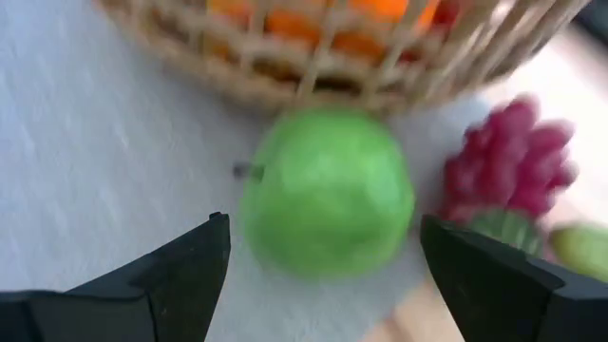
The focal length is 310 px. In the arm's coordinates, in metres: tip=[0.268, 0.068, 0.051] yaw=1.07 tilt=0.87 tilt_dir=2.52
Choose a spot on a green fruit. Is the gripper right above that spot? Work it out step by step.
Green fruit: pixel (328, 202)
Going straight down, the gripper lands at: (320, 242)
Offset right in the image ≈ 0.002 m
Offset up in the image ≈ 0.013 m
Image right, in the arm's axes = (cos(yaw), sin(yaw)) = (cos(1.07), sin(1.07)) = (0.480, 0.877)
Image up, in the arm's axes = (-sin(yaw), cos(yaw)) = (-0.877, 0.480)
Move = offset right × image right + offset up × image up = 0.002 × (0.480, 0.877) + 0.013 × (-0.877, 0.480) = (-0.010, 0.008) m
Target = tip + move = (0.268, 0.068) + (-0.010, 0.008) = (0.258, 0.076) m
Length of the move = √((-0.010)² + 0.008²) = 0.013 m
Lined up (within 0.02 m)? 0.013 < 0.02, so yes
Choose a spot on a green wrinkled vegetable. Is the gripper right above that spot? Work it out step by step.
Green wrinkled vegetable: pixel (503, 224)
Going straight down, the gripper lands at: (320, 242)
Offset right in the image ≈ 0.092 m
Offset up in the image ≈ 0.014 m
Image right, in the arm's axes = (cos(yaw), sin(yaw)) = (cos(1.07), sin(1.07)) = (0.480, 0.877)
Image up, in the arm's axes = (-sin(yaw), cos(yaw)) = (-0.877, 0.480)
Move = offset right × image right + offset up × image up = 0.092 × (0.480, 0.877) + 0.014 × (-0.877, 0.480) = (0.032, 0.087) m
Target = tip + move = (0.268, 0.068) + (0.032, 0.087) = (0.300, 0.155) m
Length of the move = √(0.032² + 0.087²) = 0.093 m
Lined up (within 0.02 m)? 0.093 ≥ 0.02, so no
